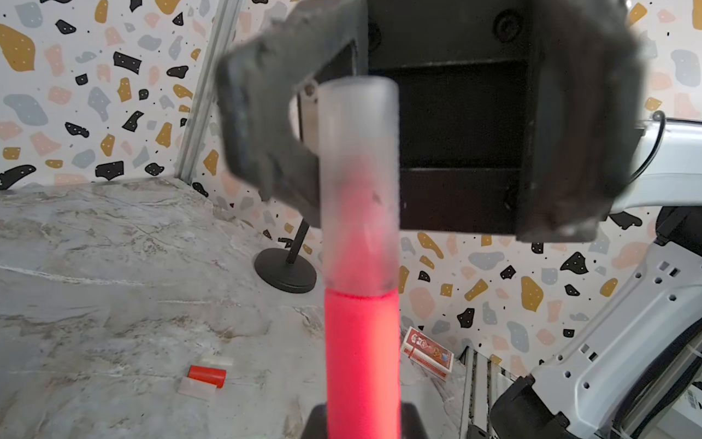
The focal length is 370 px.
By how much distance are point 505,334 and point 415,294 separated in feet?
0.608

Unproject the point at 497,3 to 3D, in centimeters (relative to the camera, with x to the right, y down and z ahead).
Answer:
(4.0, -5.6, 9.9)

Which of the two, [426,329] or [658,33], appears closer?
[658,33]

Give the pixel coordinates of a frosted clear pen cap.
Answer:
(359, 181)

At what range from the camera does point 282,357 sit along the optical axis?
50.0 centimetres

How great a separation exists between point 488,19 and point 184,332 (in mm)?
477

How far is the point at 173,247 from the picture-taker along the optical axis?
60.7cm

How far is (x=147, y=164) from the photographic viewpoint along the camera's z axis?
79.5 centimetres

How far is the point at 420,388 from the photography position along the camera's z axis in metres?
0.556

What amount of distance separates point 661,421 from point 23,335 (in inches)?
35.41

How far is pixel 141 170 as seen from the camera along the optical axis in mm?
790

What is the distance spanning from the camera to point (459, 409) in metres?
0.555

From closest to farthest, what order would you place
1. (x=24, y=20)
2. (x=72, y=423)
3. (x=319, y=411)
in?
(x=319, y=411)
(x=72, y=423)
(x=24, y=20)

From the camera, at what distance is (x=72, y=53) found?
1.887ft

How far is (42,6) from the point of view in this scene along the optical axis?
1.690ft

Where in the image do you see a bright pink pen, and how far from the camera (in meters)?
[363, 357], 0.070 meters

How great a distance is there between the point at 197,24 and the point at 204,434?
0.675m

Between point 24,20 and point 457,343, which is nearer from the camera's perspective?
point 24,20

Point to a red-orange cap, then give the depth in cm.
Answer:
[207, 374], 40.7 cm

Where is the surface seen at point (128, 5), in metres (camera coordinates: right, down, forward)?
(-0.355, -0.320, 0.606)
